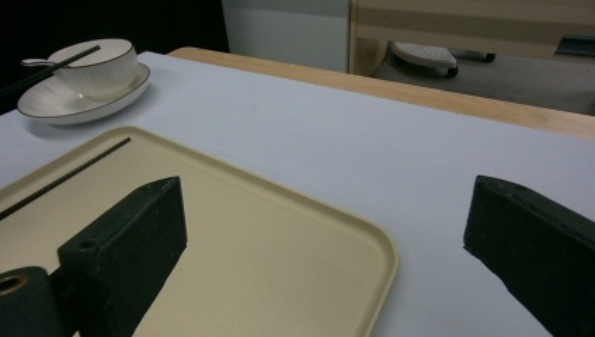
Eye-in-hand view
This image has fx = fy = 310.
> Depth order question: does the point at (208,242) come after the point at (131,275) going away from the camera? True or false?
True.
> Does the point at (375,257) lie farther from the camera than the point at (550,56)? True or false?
False.
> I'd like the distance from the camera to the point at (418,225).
10.0 inches.
